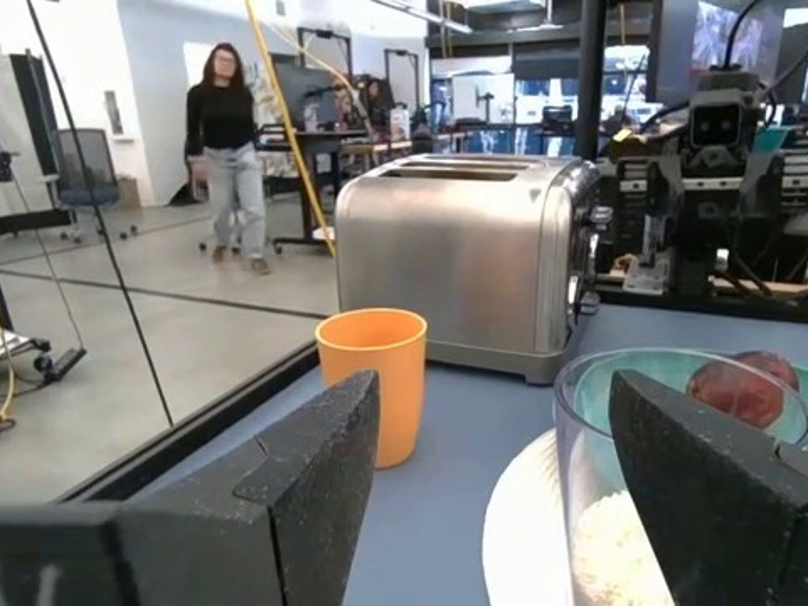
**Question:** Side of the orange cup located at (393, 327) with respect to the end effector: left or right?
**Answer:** left

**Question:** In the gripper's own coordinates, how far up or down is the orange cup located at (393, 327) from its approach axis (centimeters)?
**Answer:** 10.3 down

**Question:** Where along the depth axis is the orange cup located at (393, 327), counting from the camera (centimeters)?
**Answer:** 42.2

